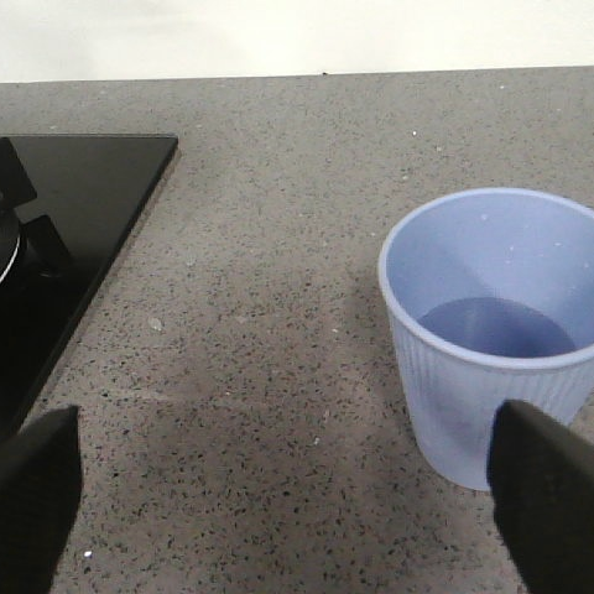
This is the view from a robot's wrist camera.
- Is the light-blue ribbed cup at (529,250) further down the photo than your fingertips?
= no
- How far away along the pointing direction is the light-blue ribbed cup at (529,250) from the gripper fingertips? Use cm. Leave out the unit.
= 12.3
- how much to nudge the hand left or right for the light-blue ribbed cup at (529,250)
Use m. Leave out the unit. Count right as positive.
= 0.093
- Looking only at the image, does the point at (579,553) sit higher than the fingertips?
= no
